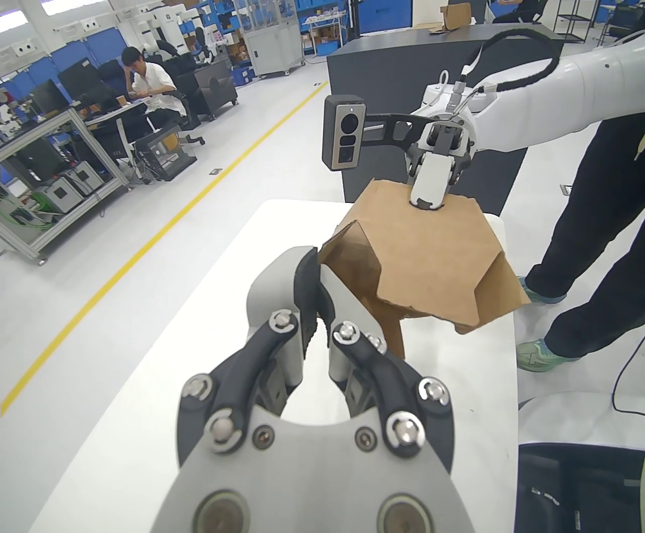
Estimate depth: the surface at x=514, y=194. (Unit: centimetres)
148
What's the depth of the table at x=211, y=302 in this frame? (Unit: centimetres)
51
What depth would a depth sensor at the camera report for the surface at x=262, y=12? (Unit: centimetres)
456
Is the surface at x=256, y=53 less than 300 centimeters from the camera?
no
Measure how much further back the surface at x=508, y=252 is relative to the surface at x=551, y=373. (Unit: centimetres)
38
